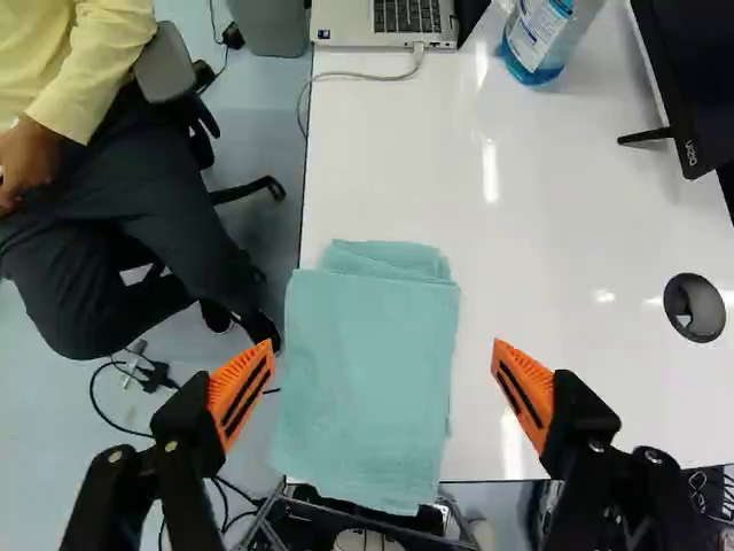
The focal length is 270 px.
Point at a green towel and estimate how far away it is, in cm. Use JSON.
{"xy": [367, 373], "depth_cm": 29.7}
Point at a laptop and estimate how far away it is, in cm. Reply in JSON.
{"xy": [401, 17], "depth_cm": 41.1}
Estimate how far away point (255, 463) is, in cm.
97.7
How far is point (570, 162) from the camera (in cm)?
38.0
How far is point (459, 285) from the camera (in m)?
0.335
